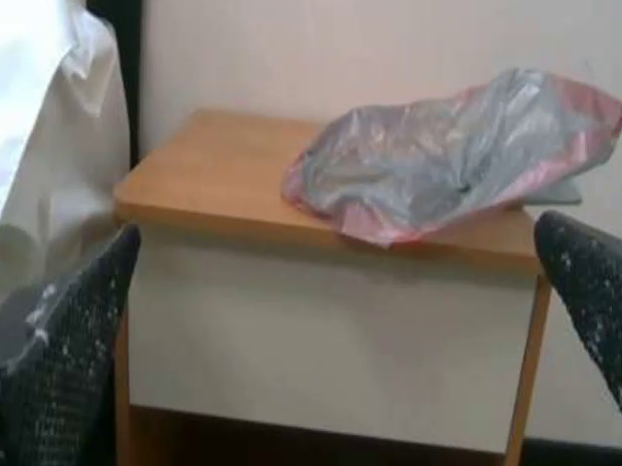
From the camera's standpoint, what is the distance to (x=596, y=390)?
855mm

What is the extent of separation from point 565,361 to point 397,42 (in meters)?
0.498

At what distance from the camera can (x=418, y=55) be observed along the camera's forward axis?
0.707 metres

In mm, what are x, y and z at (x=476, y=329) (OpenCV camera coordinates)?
(152, 66, 456)

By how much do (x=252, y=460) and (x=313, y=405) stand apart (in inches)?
12.28

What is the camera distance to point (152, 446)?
0.582 metres

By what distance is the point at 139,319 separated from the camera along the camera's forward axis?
0.460 meters

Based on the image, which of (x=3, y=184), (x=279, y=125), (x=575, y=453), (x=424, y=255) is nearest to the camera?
(x=3, y=184)

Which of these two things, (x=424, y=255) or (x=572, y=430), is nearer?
(x=424, y=255)

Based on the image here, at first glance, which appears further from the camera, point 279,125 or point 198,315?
point 279,125

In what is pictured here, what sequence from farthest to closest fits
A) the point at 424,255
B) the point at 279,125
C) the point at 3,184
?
the point at 279,125
the point at 424,255
the point at 3,184

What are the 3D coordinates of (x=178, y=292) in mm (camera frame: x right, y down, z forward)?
(-122, 41, 452)

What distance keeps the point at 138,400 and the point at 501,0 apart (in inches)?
24.12

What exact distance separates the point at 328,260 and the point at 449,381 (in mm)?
148

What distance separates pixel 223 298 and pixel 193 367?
6.4 centimetres

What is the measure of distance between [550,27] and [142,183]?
0.590 meters

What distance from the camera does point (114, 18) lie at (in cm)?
64.9

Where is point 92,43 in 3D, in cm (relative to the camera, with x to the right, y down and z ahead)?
(-22.4, -14.6, 48.8)

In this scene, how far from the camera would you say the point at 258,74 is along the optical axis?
0.716 metres

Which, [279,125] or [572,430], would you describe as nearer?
[279,125]

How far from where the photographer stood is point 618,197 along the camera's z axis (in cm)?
76.6

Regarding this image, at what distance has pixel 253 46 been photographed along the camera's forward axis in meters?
0.704

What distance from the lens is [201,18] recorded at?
0.693m
